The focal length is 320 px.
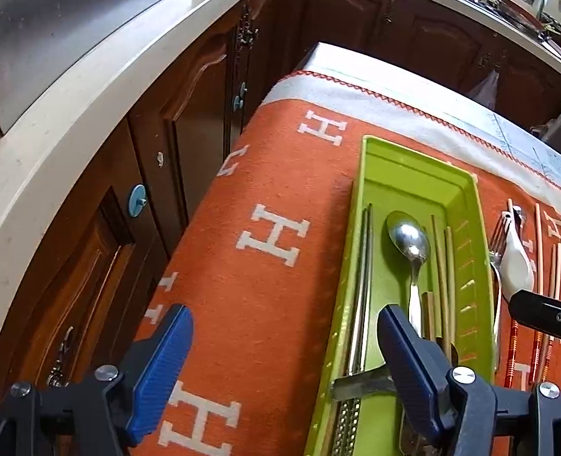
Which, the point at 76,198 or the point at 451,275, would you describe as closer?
the point at 76,198

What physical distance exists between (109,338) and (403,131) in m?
0.42

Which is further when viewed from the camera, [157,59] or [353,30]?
[353,30]

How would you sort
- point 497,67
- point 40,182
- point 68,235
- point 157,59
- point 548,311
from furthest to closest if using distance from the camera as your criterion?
point 497,67 > point 157,59 > point 68,235 > point 40,182 > point 548,311

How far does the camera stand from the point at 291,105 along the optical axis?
1.144 ft

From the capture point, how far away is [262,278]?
231 millimetres

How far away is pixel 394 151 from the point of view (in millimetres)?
273

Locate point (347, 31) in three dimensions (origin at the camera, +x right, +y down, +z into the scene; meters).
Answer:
(0.213, -0.625, 0.866)

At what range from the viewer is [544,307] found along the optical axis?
0.13 metres

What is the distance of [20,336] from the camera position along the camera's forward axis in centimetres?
16.4

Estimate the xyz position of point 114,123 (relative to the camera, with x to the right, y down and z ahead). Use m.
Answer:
(-0.125, -0.078, 0.209)

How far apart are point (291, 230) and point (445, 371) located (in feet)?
0.63

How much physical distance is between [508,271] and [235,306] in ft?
0.85

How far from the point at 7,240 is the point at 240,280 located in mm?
158

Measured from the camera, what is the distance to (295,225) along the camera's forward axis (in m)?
0.26

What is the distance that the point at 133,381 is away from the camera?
0.248 feet

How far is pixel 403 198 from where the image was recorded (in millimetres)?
296

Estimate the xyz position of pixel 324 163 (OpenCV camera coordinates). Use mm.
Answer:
(42, -63, 304)

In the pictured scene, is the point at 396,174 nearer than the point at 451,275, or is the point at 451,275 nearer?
the point at 451,275

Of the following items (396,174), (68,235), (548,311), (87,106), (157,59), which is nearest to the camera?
(548,311)

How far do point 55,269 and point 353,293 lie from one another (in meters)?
0.23

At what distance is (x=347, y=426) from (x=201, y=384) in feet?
0.32

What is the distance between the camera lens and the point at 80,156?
0.586 ft
